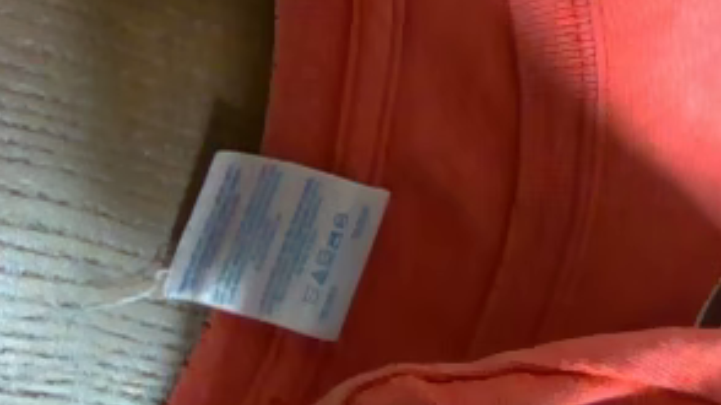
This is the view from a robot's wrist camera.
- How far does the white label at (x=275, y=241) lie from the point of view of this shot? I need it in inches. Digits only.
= 6.0
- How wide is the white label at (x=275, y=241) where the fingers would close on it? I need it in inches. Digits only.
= 1.3
